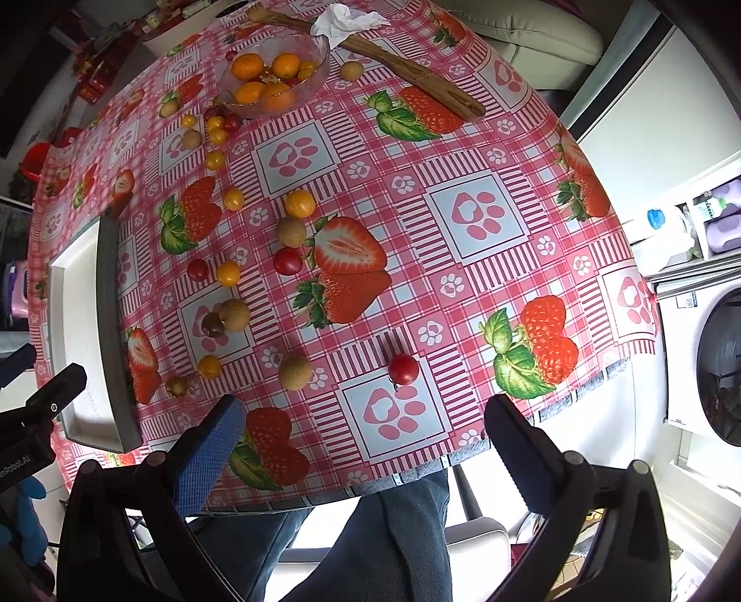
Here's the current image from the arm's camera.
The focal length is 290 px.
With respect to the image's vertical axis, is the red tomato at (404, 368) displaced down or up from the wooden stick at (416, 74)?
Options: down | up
down
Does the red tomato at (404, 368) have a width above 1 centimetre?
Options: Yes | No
Yes
